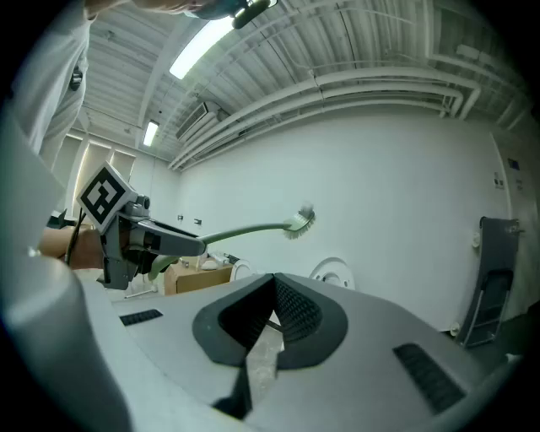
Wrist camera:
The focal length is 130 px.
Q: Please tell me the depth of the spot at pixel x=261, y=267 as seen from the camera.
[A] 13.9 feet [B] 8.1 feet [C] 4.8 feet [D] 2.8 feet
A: C
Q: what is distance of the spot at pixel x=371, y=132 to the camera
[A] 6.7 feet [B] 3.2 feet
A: B
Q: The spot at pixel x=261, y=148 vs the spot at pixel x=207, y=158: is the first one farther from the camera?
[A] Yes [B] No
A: B
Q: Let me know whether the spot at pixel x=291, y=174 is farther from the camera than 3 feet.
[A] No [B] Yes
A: B
